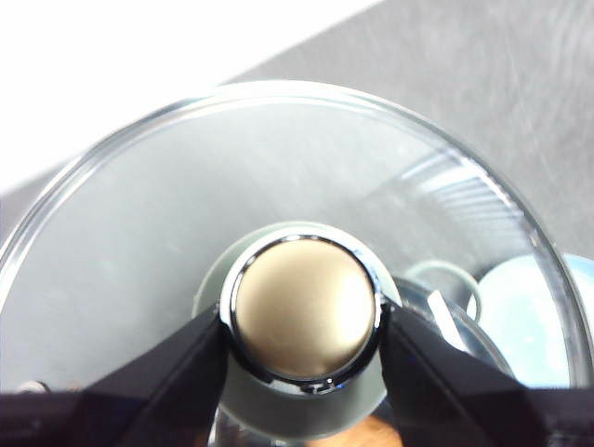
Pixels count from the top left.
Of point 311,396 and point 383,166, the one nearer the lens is point 311,396.
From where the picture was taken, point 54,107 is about 56.3 cm away.
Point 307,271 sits 10.8 cm from the camera.
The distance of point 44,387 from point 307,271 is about 39.5 cm.
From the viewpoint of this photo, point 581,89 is 62.7 cm away.
